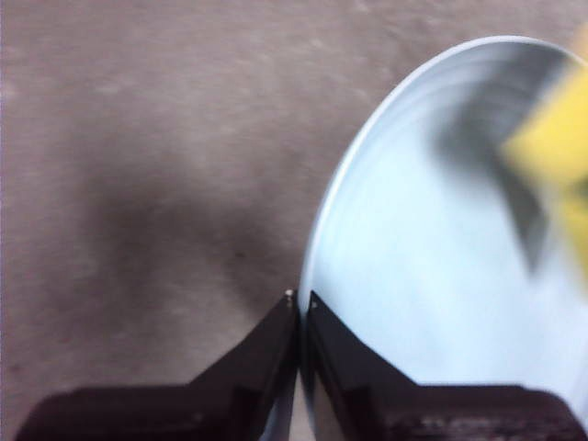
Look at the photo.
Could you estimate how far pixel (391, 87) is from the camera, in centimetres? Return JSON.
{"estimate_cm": 40.2}

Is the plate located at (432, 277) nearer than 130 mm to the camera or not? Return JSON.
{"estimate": false}

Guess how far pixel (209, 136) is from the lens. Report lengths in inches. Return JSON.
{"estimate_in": 13.1}

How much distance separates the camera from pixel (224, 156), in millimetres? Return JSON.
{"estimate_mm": 329}

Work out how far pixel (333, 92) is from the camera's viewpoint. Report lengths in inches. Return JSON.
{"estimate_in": 15.1}

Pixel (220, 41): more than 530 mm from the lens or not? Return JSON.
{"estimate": false}

